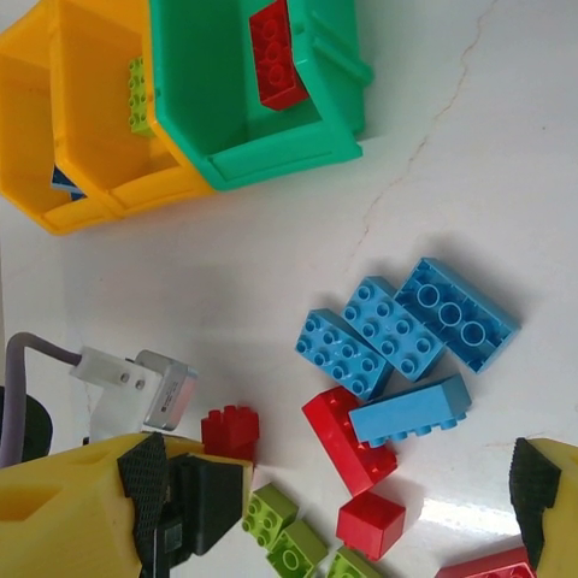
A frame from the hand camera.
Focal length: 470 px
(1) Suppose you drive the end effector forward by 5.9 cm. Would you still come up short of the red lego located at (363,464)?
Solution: yes
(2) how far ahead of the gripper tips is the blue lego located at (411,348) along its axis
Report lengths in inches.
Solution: approx. 6.3 in
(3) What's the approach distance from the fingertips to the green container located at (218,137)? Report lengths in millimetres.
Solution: approx. 278 mm
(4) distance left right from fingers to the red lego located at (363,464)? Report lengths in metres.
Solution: right: 0.015 m
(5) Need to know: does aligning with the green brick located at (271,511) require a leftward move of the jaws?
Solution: yes
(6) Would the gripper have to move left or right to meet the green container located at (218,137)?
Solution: left
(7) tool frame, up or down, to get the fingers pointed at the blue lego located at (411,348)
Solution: down
